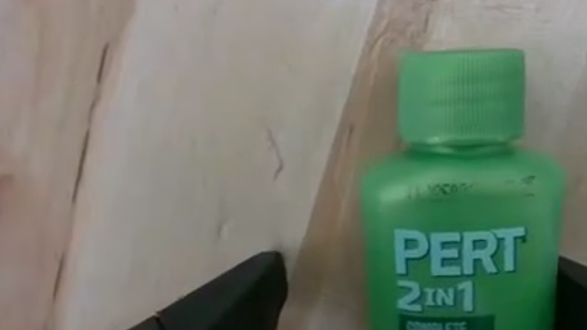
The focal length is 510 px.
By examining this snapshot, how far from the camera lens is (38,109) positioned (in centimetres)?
7.7

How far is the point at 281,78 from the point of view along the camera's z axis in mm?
72

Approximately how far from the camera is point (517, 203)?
0.06 metres

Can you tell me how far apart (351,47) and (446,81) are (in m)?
0.01

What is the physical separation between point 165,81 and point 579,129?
6.0 centimetres

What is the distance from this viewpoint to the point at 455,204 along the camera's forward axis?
0.206 feet

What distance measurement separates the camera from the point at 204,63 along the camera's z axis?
73mm

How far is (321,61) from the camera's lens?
7.1 cm

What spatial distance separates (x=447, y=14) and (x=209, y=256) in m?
0.05

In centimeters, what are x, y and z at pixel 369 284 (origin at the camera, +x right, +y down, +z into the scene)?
(1.1, 1.7, 7.2)

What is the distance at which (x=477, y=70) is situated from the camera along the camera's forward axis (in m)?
0.06

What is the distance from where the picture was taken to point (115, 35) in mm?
73

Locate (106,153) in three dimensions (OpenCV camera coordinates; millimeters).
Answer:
(-27, -2, 77)

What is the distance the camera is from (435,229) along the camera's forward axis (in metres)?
0.06

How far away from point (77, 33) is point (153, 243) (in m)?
0.03

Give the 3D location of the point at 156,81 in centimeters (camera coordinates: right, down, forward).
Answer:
(-1.9, -1.2, 7.4)
